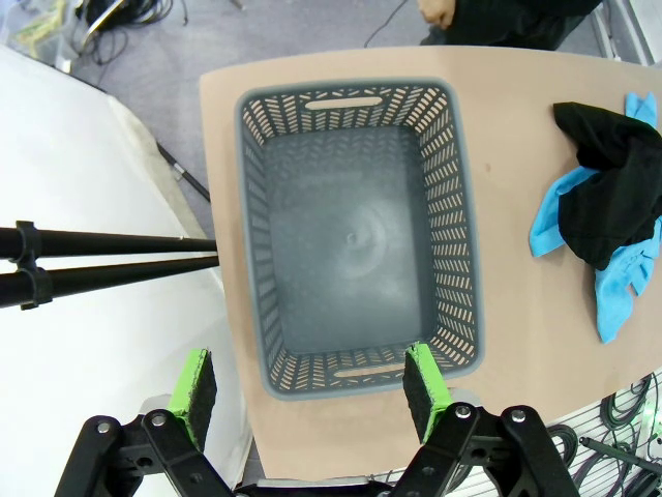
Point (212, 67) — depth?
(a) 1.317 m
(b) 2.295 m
a
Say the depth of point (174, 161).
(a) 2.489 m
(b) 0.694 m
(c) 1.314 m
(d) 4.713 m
c
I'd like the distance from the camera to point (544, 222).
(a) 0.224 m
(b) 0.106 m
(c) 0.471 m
c
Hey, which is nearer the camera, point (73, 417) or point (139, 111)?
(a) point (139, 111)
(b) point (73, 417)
b
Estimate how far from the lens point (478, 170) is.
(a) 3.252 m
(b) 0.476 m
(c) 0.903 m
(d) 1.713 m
b
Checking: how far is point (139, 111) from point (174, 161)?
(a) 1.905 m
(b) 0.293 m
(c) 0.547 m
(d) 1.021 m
b
